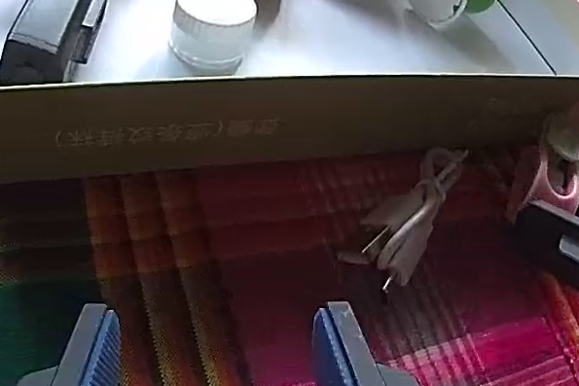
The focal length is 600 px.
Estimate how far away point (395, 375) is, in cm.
9.2
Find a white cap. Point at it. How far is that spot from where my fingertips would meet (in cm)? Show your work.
Where the fingertips would meet: pixel (212, 323), depth ~ 13.1 cm
White cap: pixel (216, 17), depth ~ 18.6 cm
Ahead = object depth - fingertip depth = 18.6 - 13.1 = 5.5 cm
Right of the fingertips ~ 0.1 cm
Down from the fingertips ~ -8.2 cm
Distance = sqrt(ahead**2 + right**2 + down**2) = sqrt(5.5**2 + 0.1**2 + (-8.2)**2) = 9.9 cm
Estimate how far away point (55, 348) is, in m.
0.132
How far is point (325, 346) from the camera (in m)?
0.107
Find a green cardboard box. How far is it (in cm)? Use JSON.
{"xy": [129, 114], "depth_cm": 14.4}
